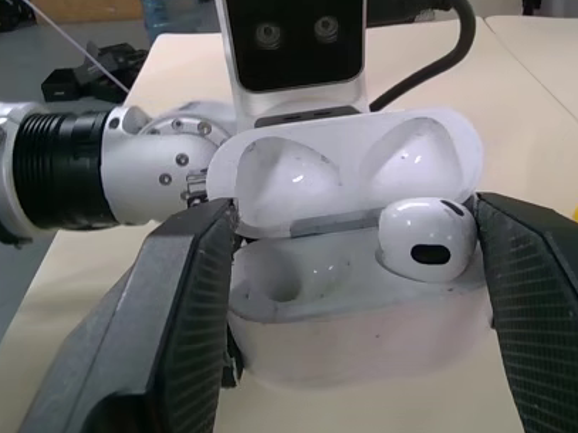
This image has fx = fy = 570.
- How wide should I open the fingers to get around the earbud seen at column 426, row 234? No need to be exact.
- 2 cm
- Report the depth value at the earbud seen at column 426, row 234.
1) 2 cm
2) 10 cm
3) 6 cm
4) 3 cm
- 2)
